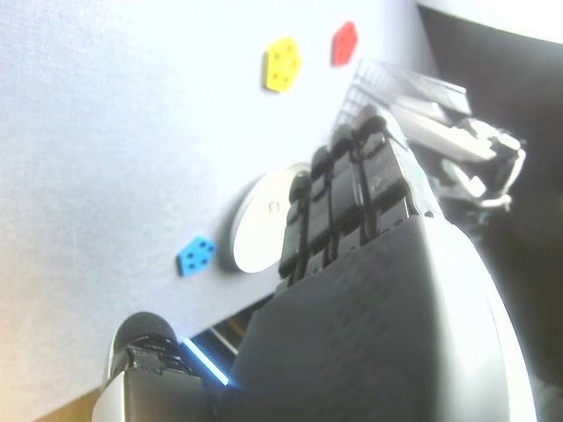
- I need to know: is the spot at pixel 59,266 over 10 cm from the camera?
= Yes.
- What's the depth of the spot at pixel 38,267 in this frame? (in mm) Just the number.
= 213
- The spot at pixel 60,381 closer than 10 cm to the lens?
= No.
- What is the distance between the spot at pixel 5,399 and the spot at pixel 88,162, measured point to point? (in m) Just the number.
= 0.227
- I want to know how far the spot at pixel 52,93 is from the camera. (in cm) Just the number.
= 17.2
